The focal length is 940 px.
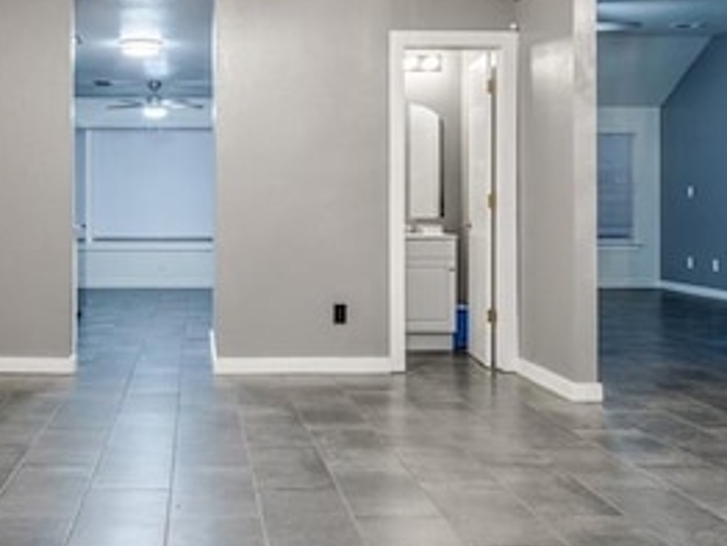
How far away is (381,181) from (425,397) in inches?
57.7

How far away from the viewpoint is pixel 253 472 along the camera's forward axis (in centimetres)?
389

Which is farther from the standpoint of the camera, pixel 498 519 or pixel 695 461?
pixel 695 461

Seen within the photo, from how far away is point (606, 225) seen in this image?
1240 cm

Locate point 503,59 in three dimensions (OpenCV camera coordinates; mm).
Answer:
(915, -1425, 6223)

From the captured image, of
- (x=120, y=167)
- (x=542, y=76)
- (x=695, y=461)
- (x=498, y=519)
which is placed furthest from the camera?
(x=120, y=167)

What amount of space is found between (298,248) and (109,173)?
6.84 metres

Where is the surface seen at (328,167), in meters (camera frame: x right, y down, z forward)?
(-0.23, -0.69, 6.06)

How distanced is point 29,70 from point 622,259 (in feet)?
28.5

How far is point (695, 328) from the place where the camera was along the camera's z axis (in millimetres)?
8576

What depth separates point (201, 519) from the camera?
330 cm

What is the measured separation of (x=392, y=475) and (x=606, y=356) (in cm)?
360

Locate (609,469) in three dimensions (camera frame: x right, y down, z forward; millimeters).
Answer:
(993, 790, 4061)

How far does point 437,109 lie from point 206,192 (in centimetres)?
551

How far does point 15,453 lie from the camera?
4094 millimetres

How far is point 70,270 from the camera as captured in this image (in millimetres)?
5906

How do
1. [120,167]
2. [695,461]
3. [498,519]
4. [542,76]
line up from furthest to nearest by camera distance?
[120,167], [542,76], [695,461], [498,519]

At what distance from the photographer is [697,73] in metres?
11.3

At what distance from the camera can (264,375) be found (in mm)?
6051

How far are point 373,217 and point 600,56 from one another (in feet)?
19.7

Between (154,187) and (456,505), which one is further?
(154,187)

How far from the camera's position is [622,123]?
12.3m

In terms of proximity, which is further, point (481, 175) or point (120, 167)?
point (120, 167)
